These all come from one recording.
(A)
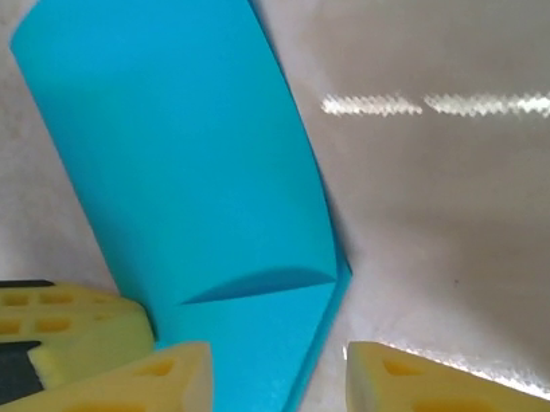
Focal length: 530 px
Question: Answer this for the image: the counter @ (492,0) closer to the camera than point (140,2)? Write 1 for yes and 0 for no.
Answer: 1

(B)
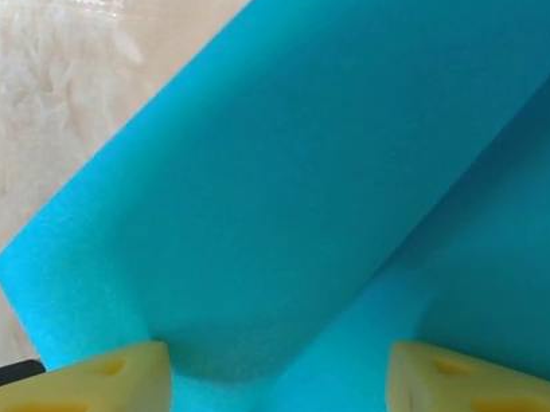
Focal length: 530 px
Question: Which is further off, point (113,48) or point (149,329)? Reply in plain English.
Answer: The farther one is point (113,48).

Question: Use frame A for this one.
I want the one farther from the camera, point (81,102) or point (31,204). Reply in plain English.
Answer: Point (31,204) is further away.

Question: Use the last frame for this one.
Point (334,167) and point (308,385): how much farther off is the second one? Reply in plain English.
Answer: by 2.8 centimetres

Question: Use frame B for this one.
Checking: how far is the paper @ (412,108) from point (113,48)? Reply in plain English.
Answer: roughly 11.9 centimetres

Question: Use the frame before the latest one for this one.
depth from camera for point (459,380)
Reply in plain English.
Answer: It's 7.6 centimetres away.

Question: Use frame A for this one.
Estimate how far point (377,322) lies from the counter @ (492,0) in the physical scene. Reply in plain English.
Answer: Best guess: 6.7 centimetres.

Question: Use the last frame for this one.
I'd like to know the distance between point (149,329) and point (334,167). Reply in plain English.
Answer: I'd say 4.4 centimetres.

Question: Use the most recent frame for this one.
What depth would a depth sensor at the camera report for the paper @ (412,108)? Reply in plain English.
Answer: Approximately 7.3 centimetres.

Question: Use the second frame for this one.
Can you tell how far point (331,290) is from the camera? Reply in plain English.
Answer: It's roughly 8.6 centimetres from the lens.

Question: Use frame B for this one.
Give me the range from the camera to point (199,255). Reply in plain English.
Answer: I'd say 8.7 centimetres.

